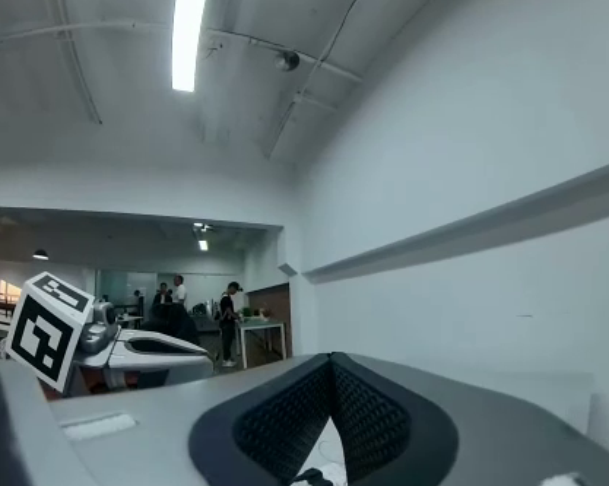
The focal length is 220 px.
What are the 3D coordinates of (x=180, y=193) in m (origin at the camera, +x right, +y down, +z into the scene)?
(-1.621, -0.639, 2.693)

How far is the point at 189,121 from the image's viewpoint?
2621mm

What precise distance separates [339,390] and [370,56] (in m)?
2.323

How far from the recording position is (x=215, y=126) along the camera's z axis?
8.877ft

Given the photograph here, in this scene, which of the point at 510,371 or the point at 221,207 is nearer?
the point at 510,371

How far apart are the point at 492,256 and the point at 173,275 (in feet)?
20.135

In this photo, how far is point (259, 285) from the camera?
5108 millimetres

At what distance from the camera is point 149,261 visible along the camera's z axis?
495.9 centimetres

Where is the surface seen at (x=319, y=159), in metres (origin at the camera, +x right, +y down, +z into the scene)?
(0.163, -1.017, 2.580)

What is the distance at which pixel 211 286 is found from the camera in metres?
5.316

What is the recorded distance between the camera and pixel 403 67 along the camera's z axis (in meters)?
1.248

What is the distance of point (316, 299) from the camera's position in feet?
9.208

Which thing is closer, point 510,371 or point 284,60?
point 510,371

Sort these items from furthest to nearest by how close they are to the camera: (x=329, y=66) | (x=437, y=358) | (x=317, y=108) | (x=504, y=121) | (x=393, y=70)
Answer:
(x=317, y=108) > (x=329, y=66) > (x=393, y=70) > (x=437, y=358) > (x=504, y=121)

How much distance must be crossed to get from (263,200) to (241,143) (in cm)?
99.1

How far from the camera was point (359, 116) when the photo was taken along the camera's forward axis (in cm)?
177.0

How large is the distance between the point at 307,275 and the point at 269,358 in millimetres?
2488

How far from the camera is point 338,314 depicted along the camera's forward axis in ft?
7.380

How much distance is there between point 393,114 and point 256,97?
1.678 meters

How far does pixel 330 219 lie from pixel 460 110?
4.954 ft

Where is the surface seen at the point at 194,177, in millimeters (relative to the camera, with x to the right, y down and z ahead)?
(-1489, -878, 2810)

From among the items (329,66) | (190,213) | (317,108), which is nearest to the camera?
(329,66)

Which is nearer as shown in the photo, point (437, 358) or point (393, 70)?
point (437, 358)
